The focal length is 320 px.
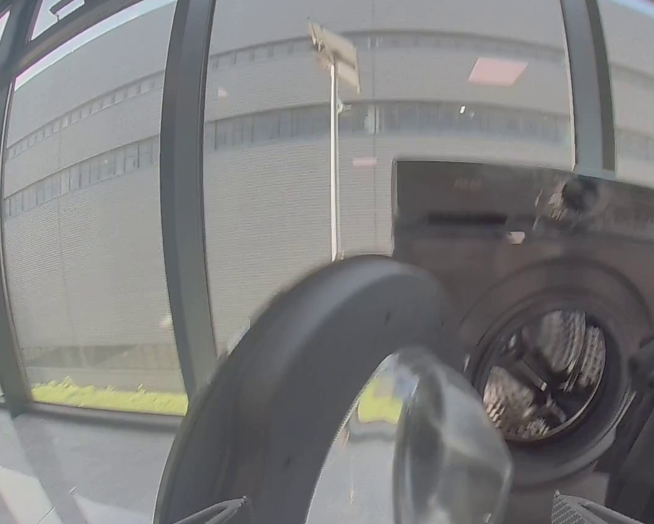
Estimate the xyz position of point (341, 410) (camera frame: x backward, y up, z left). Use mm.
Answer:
(-190, -94, -7)

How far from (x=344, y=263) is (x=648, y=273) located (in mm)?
553

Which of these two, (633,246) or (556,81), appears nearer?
(633,246)

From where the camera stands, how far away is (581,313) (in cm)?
46.2

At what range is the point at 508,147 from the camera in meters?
1.030

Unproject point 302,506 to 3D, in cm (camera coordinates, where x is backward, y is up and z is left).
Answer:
(-15.7, -14.3, 2.1)

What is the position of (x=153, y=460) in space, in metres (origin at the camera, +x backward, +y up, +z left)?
(-1.062, -0.732, 0.730)

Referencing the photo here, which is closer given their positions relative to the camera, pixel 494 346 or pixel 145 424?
pixel 494 346

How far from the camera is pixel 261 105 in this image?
1.214m

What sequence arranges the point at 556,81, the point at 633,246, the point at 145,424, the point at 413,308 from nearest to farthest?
the point at 413,308, the point at 633,246, the point at 556,81, the point at 145,424

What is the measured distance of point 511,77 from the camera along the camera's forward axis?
3.382 ft

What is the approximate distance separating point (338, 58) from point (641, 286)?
1220mm

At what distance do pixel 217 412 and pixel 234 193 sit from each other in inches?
46.04

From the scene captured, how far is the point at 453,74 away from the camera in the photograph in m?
1.076

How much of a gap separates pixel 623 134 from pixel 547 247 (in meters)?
0.951

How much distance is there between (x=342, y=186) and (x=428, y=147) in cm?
32.9

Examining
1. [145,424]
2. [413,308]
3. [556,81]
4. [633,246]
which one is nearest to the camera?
[413,308]

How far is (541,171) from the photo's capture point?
0.425m

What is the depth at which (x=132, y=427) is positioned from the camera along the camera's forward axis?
1.309m

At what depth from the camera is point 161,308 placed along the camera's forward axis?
4.037 ft

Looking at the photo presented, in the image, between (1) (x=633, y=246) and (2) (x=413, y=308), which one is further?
(1) (x=633, y=246)

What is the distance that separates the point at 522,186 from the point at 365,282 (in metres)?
0.358

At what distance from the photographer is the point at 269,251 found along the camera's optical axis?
3.917 feet
